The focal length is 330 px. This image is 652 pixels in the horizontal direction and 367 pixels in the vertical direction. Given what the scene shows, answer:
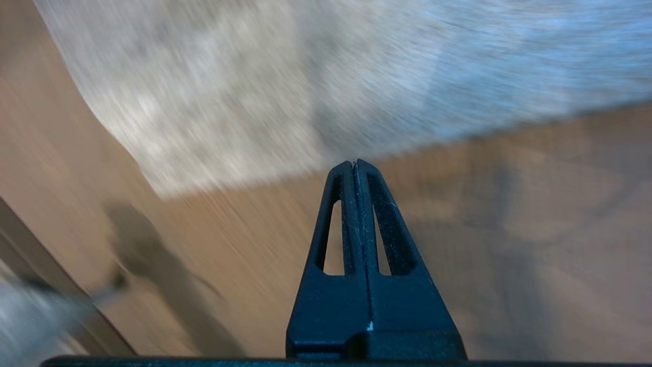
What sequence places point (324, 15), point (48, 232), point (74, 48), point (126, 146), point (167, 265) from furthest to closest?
point (48, 232)
point (167, 265)
point (126, 146)
point (74, 48)
point (324, 15)

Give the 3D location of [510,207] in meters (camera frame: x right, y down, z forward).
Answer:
(0.130, 0.015, 0.232)

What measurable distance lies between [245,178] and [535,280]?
10.30 inches

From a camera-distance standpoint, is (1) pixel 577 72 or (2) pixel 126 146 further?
(2) pixel 126 146

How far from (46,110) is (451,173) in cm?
47.5

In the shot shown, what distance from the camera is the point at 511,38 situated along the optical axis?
0.18 metres

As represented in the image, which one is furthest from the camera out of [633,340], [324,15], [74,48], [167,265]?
[167,265]

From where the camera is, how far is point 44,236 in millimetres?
614

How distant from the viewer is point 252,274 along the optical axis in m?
0.41

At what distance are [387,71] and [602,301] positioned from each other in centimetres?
22.8

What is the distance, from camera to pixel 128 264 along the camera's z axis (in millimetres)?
538

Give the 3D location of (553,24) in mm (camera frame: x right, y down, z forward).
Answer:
(116, -82, 166)

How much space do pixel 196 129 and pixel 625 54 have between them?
0.30 meters

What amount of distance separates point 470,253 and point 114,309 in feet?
2.30

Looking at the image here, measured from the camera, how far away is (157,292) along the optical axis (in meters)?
0.55

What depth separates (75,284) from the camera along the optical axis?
63.2 centimetres

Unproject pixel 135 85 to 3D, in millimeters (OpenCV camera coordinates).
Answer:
(-181, -95, 309)

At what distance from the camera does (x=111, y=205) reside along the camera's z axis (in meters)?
0.46

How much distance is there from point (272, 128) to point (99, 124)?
0.24 metres

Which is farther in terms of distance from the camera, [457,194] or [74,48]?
[74,48]

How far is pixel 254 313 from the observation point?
1.480 feet

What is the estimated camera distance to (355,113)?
0.23 metres

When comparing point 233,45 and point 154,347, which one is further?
point 154,347
